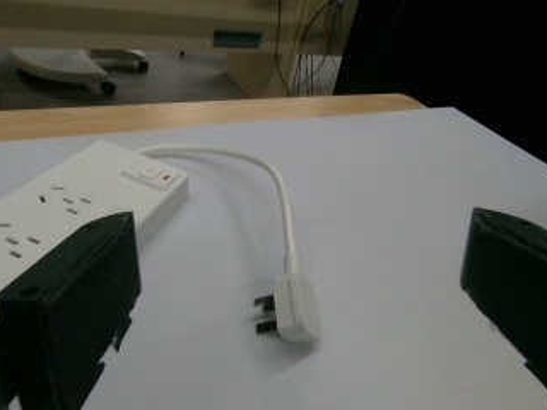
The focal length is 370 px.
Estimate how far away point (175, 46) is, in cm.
141.7
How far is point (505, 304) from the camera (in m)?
0.079
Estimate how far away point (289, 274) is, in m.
0.224
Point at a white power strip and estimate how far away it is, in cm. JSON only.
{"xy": [108, 181], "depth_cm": 27.3}
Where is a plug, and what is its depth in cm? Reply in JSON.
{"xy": [289, 303], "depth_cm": 21.0}
